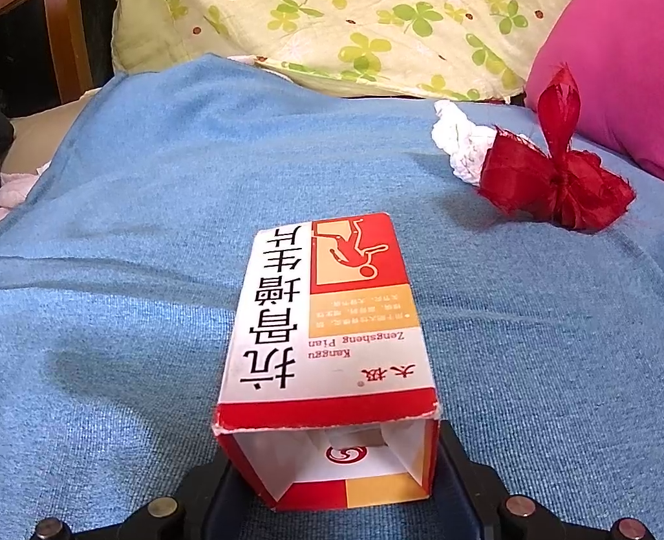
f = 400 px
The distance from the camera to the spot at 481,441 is 11.0 cm.
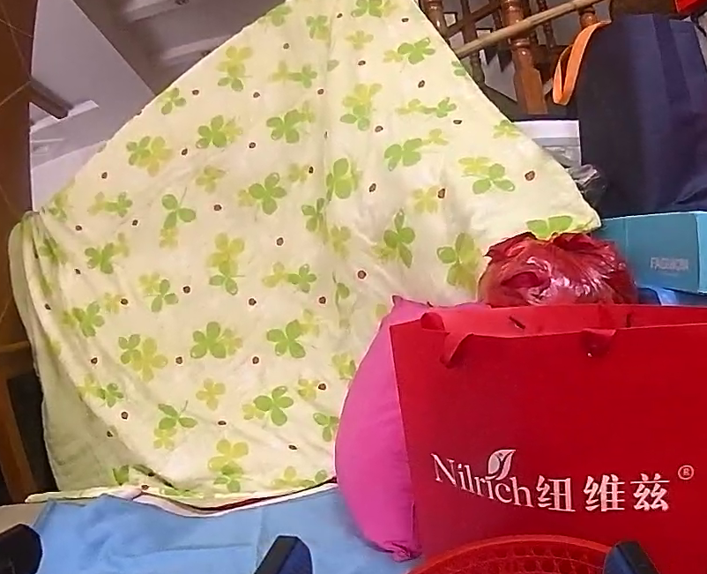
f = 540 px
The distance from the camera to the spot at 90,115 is 424.7 cm.
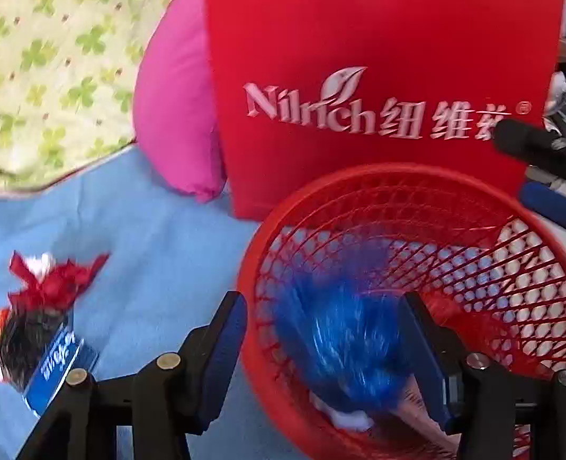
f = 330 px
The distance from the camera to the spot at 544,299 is 18.3 cm.
